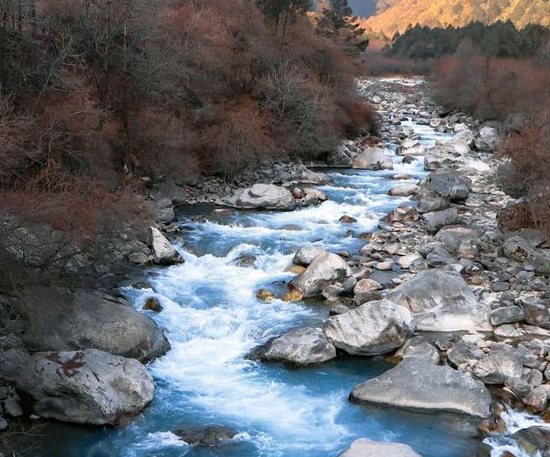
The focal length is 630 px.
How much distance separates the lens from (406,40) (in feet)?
258

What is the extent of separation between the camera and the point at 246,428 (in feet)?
29.7

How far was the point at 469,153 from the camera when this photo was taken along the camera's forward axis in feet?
95.2

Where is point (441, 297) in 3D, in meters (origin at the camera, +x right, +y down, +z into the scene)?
(3.29, 1.37, 12.24)

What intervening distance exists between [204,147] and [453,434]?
15726 mm

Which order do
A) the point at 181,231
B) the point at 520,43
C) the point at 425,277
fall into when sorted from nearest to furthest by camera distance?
the point at 425,277
the point at 181,231
the point at 520,43

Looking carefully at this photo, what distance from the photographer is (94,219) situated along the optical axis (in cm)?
1133

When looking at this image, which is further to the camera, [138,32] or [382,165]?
[382,165]

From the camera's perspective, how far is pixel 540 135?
18.1 meters

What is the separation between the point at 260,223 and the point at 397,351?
8410mm

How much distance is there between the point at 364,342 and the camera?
11013 mm

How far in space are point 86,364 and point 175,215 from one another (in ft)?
32.5

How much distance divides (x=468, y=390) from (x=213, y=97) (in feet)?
61.7

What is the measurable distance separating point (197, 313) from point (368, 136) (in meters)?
23.1

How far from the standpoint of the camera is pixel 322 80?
3220 cm

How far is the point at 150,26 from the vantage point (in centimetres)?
2093

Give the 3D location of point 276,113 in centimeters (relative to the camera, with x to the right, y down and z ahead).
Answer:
(7, -489, 2690)

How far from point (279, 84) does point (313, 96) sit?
185 cm

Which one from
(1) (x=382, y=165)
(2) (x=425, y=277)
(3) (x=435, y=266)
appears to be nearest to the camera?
(2) (x=425, y=277)

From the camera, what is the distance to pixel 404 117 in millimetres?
41553

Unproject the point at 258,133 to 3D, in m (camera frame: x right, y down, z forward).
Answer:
(-0.63, -3.62, 24.19)

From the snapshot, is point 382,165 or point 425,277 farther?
point 382,165

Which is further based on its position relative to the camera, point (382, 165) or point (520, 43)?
point (520, 43)
